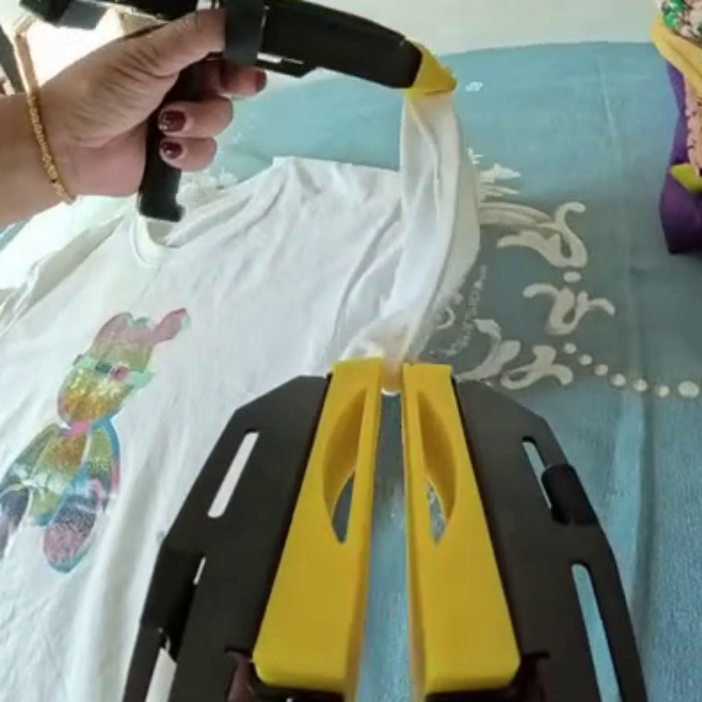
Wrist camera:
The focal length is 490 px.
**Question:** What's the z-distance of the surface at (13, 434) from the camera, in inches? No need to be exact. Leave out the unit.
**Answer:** 16

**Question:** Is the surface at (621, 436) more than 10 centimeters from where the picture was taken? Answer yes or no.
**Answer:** Yes.

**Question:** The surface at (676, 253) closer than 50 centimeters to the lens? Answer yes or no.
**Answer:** Yes.

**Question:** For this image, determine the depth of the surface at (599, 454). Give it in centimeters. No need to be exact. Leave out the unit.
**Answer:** 22

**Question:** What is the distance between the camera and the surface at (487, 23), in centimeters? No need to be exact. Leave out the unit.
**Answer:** 60

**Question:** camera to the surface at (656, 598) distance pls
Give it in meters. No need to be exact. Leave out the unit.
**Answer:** 0.17

